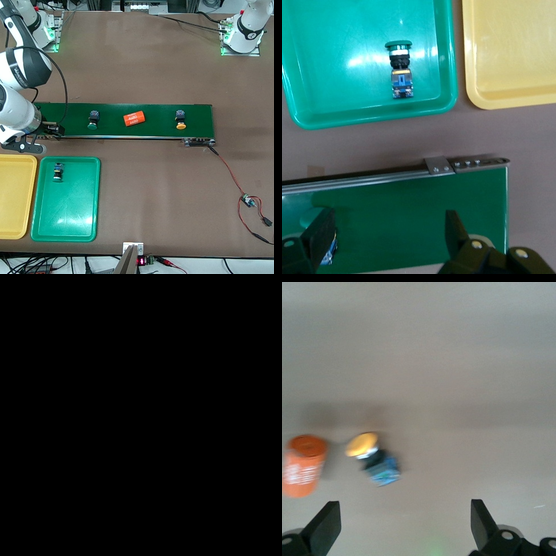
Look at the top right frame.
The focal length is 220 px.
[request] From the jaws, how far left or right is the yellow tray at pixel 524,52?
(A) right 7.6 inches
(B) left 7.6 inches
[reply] A
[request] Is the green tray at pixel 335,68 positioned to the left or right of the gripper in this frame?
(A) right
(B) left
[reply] B
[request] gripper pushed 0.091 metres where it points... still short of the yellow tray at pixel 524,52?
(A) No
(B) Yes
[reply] B
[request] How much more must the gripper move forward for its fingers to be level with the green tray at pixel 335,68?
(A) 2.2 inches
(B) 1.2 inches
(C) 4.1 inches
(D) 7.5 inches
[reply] D
